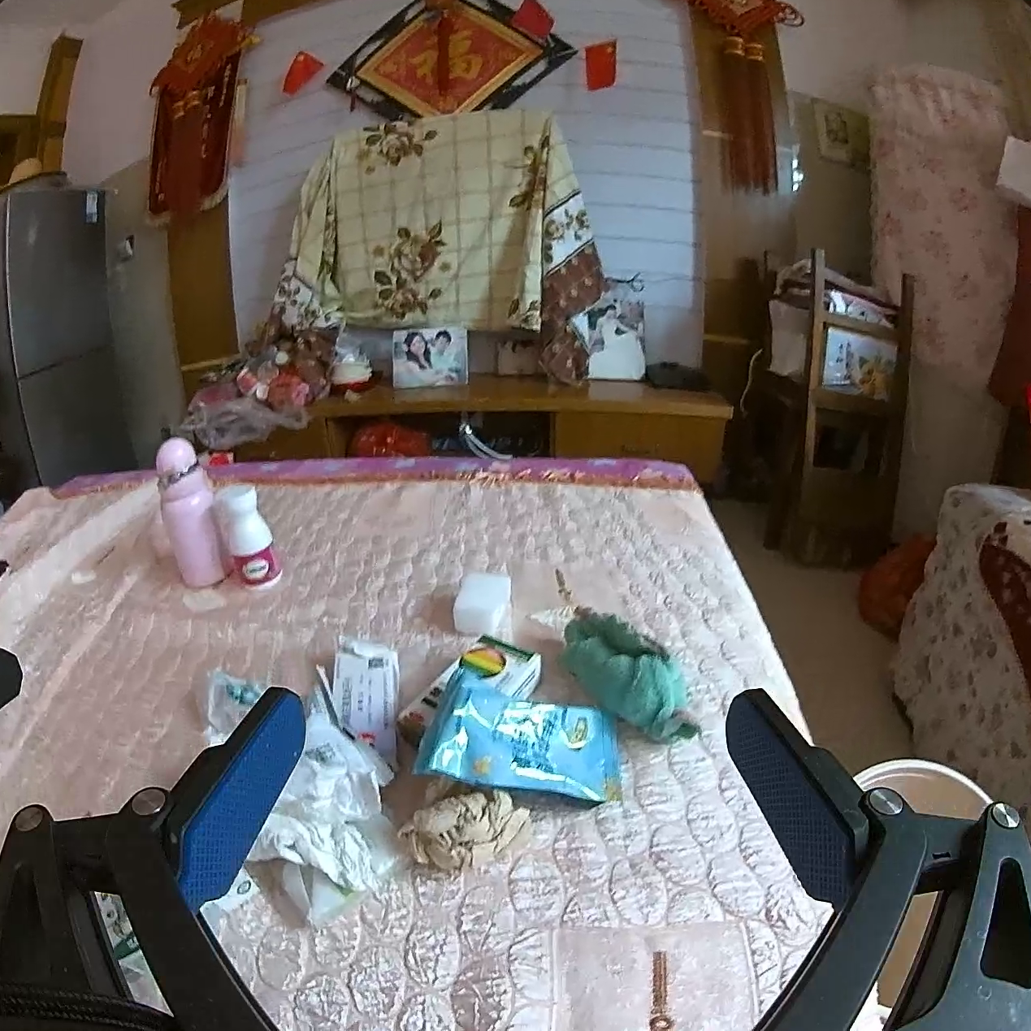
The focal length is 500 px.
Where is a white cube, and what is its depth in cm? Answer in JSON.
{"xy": [481, 603], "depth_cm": 42.1}
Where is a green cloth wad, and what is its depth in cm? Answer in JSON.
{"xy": [622, 677], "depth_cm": 32.1}
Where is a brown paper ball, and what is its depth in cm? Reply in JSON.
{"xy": [464, 825], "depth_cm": 22.7}
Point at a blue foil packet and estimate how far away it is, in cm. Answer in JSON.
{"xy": [523, 743], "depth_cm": 27.5}
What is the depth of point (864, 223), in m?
1.230
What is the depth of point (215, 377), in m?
1.519
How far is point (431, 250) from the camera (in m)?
1.403
